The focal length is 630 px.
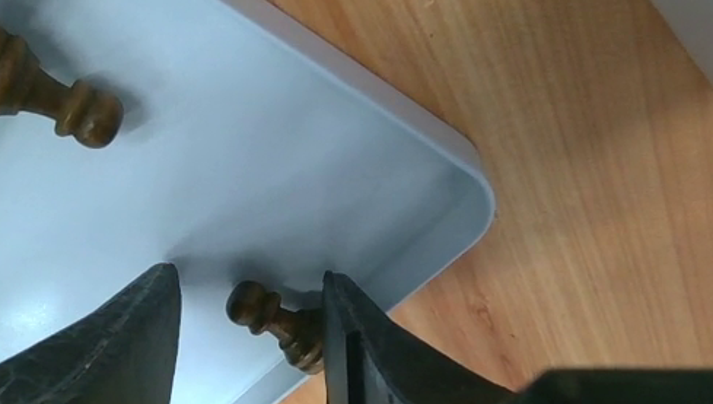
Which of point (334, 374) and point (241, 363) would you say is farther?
point (241, 363)

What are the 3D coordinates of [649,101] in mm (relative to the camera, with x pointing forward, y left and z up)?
(129, -56, 19)

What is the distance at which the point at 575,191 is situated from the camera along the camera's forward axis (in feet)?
0.467

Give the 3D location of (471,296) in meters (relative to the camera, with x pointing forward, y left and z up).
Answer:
(0.161, -0.028, -0.024)

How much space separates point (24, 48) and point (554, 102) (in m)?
0.099

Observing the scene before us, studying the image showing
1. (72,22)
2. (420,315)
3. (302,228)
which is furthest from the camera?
(420,315)

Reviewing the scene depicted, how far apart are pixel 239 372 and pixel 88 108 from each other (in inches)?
3.60

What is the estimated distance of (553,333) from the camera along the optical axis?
173 millimetres

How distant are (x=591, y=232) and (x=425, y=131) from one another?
54 mm

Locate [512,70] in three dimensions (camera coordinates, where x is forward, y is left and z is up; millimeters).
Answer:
(122, -29, 25)

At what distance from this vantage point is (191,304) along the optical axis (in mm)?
153

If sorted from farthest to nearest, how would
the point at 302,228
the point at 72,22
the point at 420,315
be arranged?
the point at 420,315
the point at 302,228
the point at 72,22

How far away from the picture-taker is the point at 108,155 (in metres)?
0.123

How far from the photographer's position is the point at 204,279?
14.8 centimetres

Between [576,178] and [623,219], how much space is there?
0.058 feet

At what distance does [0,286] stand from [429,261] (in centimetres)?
10.3

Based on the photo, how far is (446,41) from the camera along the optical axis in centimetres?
11.7

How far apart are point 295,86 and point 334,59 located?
0.038 ft

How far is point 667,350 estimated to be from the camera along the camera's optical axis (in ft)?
0.594

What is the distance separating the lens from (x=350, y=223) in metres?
0.140

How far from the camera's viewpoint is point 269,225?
0.455ft

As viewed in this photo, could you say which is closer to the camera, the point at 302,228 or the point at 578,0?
the point at 578,0
